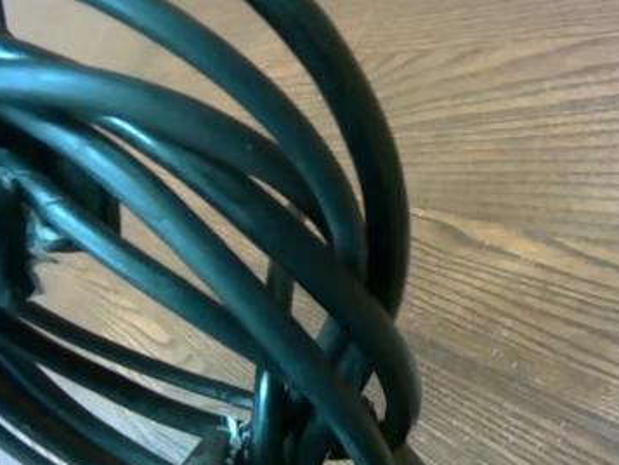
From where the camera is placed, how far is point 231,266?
6.5cm

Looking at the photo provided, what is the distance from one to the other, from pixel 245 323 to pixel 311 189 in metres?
0.018

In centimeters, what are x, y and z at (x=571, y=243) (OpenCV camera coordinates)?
(12.9, 0.6, 27.4)

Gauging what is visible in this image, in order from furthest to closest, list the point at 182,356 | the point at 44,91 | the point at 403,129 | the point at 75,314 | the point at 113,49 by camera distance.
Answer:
1. the point at 113,49
2. the point at 75,314
3. the point at 182,356
4. the point at 403,129
5. the point at 44,91

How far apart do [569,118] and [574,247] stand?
78mm

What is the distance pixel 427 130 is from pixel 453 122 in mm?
20

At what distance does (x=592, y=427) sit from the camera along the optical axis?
9.13 inches

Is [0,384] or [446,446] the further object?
[446,446]

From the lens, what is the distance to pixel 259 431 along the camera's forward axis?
0.083 m

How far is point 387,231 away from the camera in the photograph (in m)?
0.072

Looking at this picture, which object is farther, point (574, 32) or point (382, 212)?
point (574, 32)

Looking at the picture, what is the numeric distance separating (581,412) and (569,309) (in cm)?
4.8

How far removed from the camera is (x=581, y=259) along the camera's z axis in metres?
0.267

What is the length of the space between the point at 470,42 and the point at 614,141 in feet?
0.472

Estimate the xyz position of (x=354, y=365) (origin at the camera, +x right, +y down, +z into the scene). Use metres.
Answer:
(0.006, 0.018, 0.077)

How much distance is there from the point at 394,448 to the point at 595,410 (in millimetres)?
190

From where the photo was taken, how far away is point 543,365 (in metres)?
0.258

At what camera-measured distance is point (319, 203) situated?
0.225 feet

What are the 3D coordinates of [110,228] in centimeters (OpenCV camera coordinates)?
(-2.2, 0.0, 6.3)

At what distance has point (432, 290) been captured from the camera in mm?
321

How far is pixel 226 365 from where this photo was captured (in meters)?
0.426

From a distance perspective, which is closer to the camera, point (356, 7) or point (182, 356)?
point (182, 356)

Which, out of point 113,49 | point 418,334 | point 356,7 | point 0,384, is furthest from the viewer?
point 113,49
